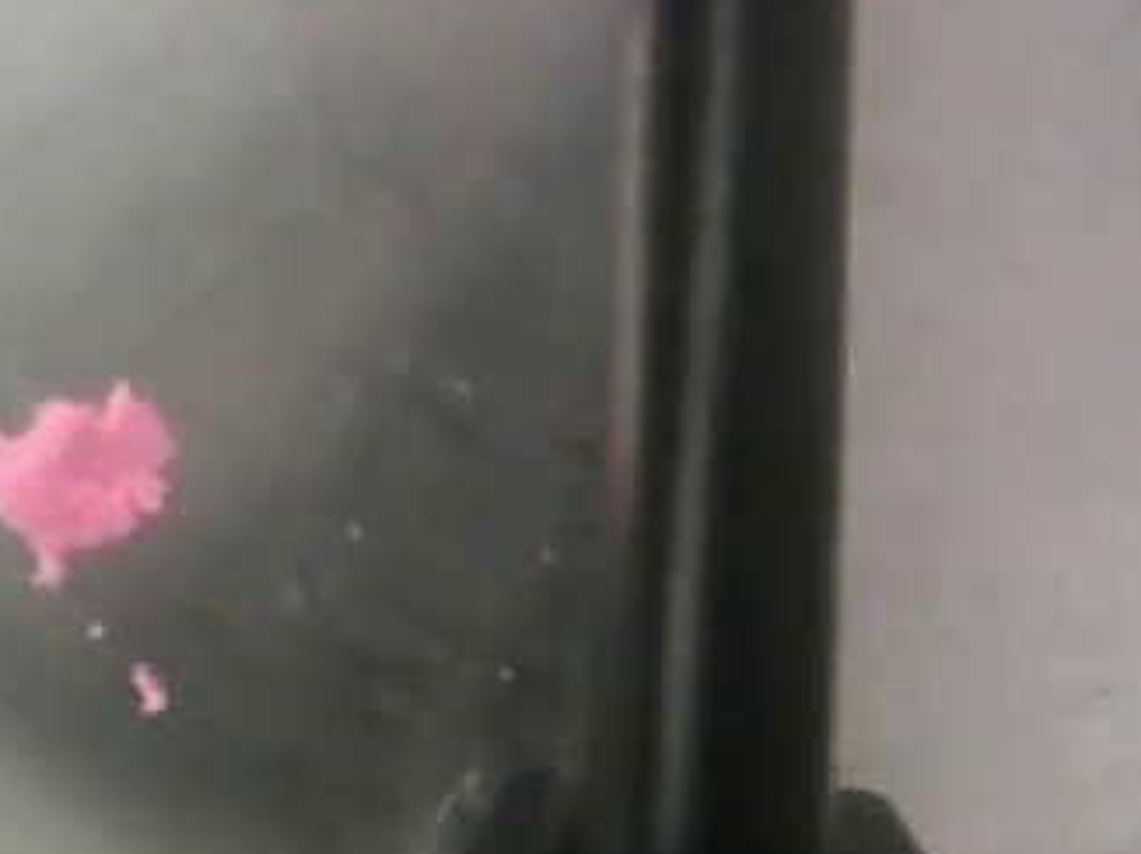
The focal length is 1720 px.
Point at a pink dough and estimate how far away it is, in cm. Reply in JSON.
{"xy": [75, 477], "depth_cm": 13.2}
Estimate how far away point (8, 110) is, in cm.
12.6
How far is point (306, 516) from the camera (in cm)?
13.4
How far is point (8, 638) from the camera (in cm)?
13.2
